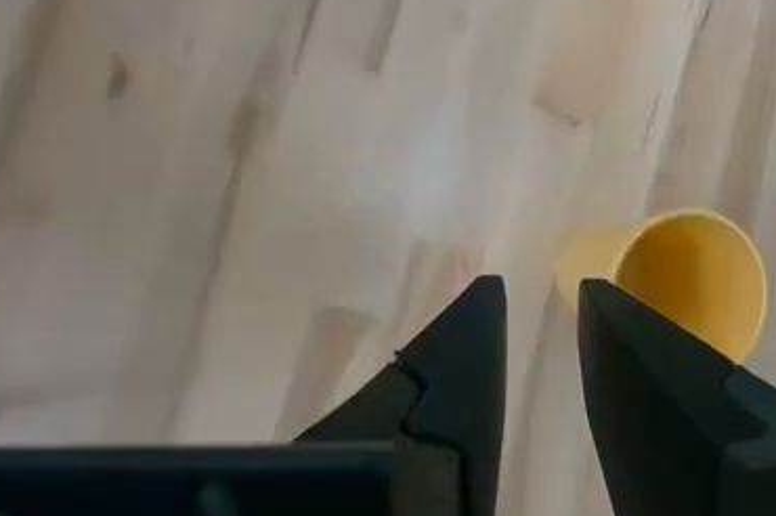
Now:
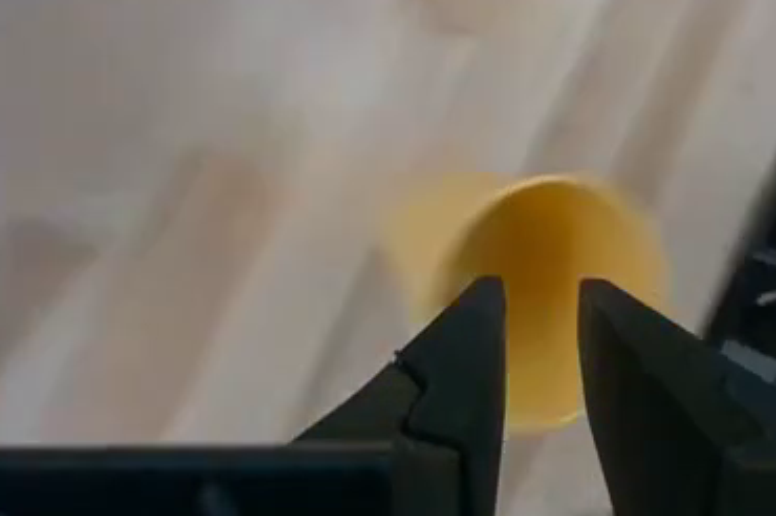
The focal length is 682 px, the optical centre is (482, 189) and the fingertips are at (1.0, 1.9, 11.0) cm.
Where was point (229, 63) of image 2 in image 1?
[429, 176]
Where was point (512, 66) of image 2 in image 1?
[621, 140]
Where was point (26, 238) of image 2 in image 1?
[328, 318]
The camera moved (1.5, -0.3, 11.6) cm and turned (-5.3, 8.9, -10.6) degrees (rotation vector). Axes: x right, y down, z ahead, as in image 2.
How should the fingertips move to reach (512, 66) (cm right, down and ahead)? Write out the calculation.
In image 1: (621, 140)
Lens distortion: small
With the camera's turn undone = (621, 140) rotated by (5.3, -8.9, 10.6) degrees = (527, 94)
Disparity in y = 94 - 66 = 28 px
Pixels from centre = 94 - 189 = -95 px
Depth = (focal length · move down - pixels from centre · move ahead) / disparity = (682 · (-0.3) - (-95) · 11.6) / 28 = (-204.6 - (-1102)) / 28 = 897.4 / 28 = 32.0 cm
Right of the camera = (x - centre x) · depth / focal length = (512 - 482) · 32.0 / 682 = 1.4 cm
Down from the camera = (y - centre y) · depth / focal length = (66 - 189) · 32.0 / 682 = -5.8 cm
From the fingertips = (right, down, depth) - fingertips = (1.4, -5.8, 32.0) - (1.0, 1.9, 11.0) = (0.4, -7.7, 21.0) cm
Between the fingers? no
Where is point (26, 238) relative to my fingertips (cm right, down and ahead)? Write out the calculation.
In image 1: (328, 318)
Lens distortion: small
With the camera's turn undone = (328, 318) rotated by (5.3, -8.9, 10.6) degrees = (198, 217)
Disparity in x = 198 - 26 = 172 px
Pixels from centre = 198 - 482 = -284 px
Depth = (focal length · move right - pixels from centre · move ahead) / disparity = (682 · 1.5 - (-284) · 11.6) / 172 = (1023 - (-3294.4)) / 172 = 4317.4 / 172 = 25.1 cm
Right of the camera ≈ -17.0 cm
Down from the camera ≈ 1.8 cm
From the fingertips = (right, down, depth) - fingertips = (-17.0, 1.8, 25.1) - (1.0, 1.9, 11.0) = (-18.0, -0.1, 14.1) cm
Between the fingers? no
